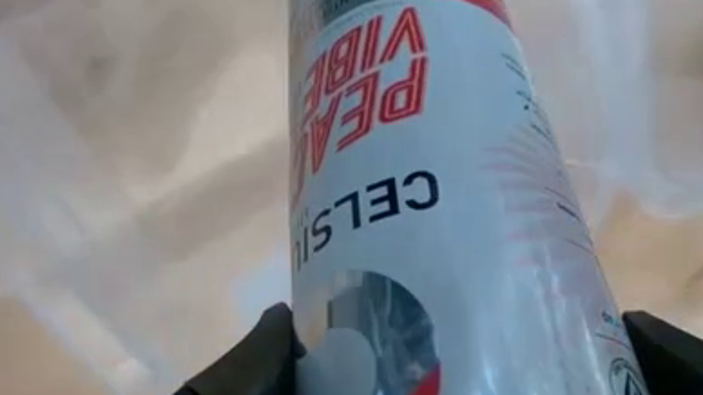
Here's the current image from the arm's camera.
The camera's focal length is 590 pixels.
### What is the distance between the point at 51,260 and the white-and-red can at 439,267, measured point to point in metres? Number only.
0.251

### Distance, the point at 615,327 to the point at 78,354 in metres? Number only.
0.276

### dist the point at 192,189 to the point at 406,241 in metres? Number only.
0.235

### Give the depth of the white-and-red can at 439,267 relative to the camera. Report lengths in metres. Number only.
0.079

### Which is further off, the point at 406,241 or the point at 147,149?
point at 147,149

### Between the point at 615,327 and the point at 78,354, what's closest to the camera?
point at 615,327

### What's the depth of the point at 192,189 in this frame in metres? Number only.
0.302

